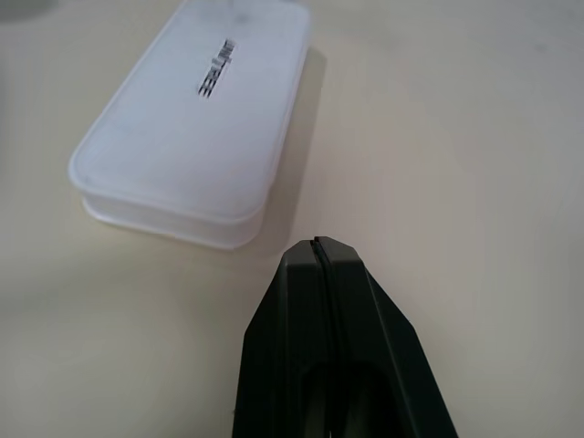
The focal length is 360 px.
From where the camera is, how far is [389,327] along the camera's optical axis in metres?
0.063

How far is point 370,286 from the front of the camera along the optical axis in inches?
2.71

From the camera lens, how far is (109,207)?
0.416ft

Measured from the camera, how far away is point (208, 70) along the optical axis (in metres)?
0.155

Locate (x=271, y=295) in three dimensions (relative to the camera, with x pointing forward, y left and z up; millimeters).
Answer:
(73, 3, -15)

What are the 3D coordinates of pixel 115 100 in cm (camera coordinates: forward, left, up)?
(14.0, 6.7, 4.6)

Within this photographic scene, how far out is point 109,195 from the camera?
119mm

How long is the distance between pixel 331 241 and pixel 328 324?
0.099 feet

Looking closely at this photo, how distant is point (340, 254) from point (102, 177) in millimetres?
88

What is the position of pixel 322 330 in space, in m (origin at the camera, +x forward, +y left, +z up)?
(0.061, -0.006, -0.019)

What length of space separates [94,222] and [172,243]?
3.2cm

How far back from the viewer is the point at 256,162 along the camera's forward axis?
0.135 m

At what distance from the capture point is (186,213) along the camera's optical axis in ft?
0.394

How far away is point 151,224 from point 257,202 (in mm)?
41

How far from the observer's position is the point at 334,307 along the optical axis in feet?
0.211

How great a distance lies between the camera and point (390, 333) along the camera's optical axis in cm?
6.2
